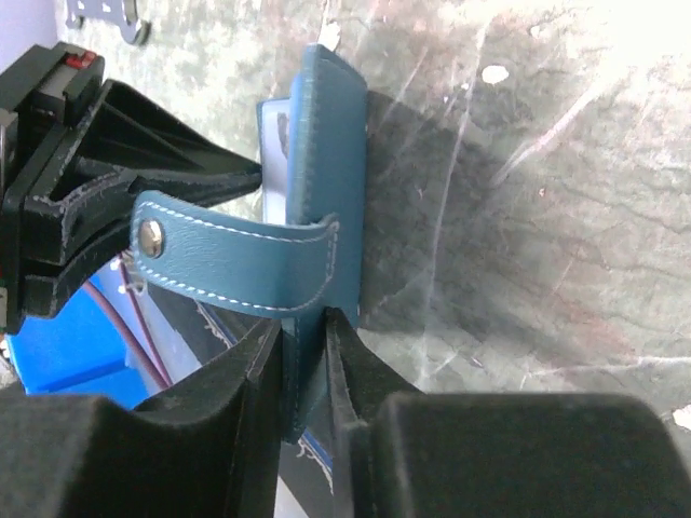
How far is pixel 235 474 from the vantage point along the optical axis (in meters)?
0.064

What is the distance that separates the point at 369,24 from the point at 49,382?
50.6 cm

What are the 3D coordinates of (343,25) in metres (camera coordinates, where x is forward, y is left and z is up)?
(0.183, 0.001, 0.092)

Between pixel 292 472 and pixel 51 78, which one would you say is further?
pixel 292 472

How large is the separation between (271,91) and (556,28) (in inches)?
5.56

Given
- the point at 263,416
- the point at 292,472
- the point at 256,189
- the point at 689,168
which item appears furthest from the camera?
the point at 292,472

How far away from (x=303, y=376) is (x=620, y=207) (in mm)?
95

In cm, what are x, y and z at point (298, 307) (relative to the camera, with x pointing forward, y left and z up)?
(12.3, 1.3, -1.3)

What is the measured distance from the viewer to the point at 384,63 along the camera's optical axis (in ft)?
0.563

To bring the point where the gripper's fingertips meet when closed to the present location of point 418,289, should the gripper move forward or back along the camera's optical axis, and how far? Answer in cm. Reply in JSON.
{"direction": "forward", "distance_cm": 3.3}

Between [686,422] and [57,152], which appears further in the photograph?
[57,152]

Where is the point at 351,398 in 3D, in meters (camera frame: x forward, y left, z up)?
(0.077, -0.001, -0.023)

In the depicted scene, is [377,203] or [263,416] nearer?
[263,416]

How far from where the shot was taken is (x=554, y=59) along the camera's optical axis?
127mm

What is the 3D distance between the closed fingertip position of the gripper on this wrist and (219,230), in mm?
48

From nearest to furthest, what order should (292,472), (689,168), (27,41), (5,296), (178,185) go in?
(689,168)
(5,296)
(178,185)
(292,472)
(27,41)

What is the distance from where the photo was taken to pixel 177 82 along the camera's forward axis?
0.310 meters

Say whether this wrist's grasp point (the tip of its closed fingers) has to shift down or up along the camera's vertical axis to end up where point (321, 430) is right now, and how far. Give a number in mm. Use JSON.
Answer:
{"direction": "down", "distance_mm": 75}

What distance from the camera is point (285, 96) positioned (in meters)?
0.222

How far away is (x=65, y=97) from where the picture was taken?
15.7cm

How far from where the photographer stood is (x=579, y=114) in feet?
0.412

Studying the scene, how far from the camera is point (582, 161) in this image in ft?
0.419

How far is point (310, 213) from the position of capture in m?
0.133

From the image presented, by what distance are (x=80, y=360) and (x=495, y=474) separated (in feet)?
1.928

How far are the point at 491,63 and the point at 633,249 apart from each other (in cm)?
6.6

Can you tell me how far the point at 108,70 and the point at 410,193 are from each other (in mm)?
373

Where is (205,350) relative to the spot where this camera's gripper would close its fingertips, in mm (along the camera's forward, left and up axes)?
(204, 94, -52)
